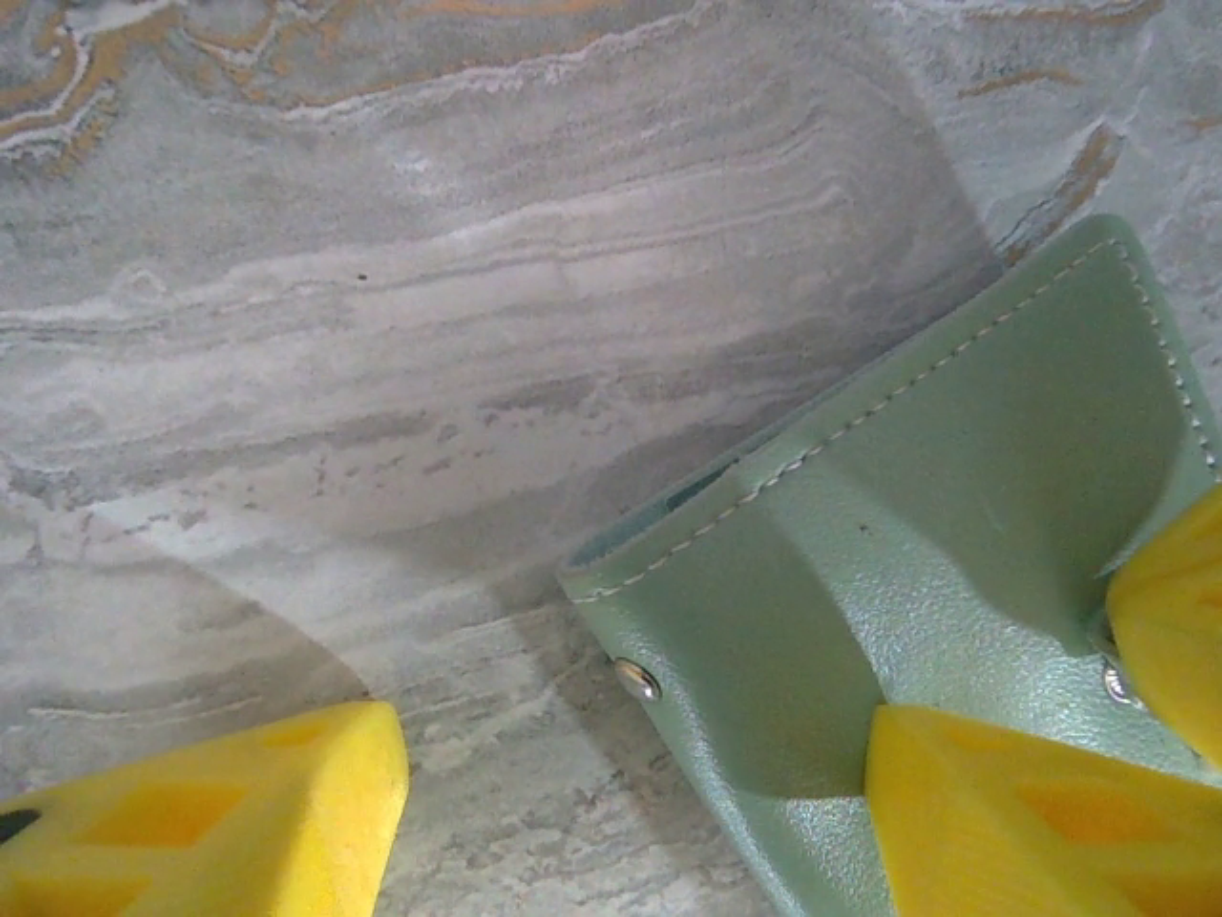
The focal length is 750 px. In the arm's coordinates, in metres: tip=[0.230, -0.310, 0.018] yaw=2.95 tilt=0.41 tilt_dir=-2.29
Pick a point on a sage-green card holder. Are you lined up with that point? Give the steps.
Sage-green card holder: at (909, 543)
Where the gripper would land: (621, 722)
Offset right in the image ≈ 0.031 m
Offset up in the image ≈ 0.026 m
Image right, in the arm's axes = (cos(yaw), sin(yaw)) = (cos(2.95), sin(2.95)) = (-0.982, 0.190)
Image up, in the arm's axes = (-sin(yaw), cos(yaw)) = (-0.190, -0.982)
Move = offset right · image right + offset up · image up = 0.031 · (-0.982, 0.190) + 0.026 · (-0.190, -0.982) = (-0.035, -0.020) m
Target = tip + move = (0.230, -0.310) + (-0.035, -0.020) = (0.195, -0.330) m
Distance to move = √((-0.035)² + (-0.020)²) = 0.040 m
Lined up (within 0.02 m)? 0.040 ≥ 0.02, so no
